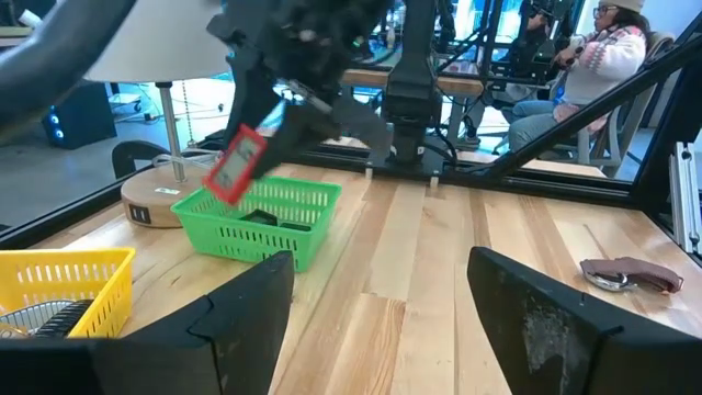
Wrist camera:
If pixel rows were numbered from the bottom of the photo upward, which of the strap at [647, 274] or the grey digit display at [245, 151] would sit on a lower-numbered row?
the strap
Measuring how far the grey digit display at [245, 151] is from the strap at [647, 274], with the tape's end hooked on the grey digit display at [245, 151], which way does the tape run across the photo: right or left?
right
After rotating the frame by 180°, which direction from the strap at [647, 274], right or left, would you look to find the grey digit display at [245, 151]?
right
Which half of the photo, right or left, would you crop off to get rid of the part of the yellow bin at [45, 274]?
left
